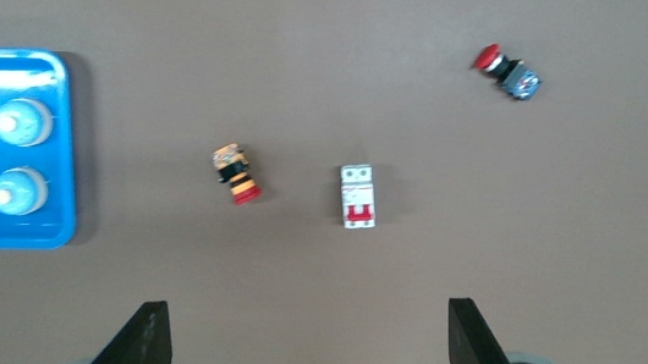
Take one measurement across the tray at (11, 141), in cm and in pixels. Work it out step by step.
Real span ≈ 26.3 cm
Edges: (11, 49), (11, 247)
Apparent span = 247 − 49 = 198 px
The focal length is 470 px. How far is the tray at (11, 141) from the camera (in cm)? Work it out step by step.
Distance = focal length × real span ÷ apparent span = 470 × 26.3 ÷ 198 = 62.4 cm
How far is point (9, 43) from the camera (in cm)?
62.6
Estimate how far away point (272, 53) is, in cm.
61.9
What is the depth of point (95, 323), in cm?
66.7
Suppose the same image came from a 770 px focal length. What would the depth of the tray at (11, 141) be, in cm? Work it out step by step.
Distance = focal length × real span ÷ apparent span = 770 × 26.3 ÷ 198 = 102.3 cm
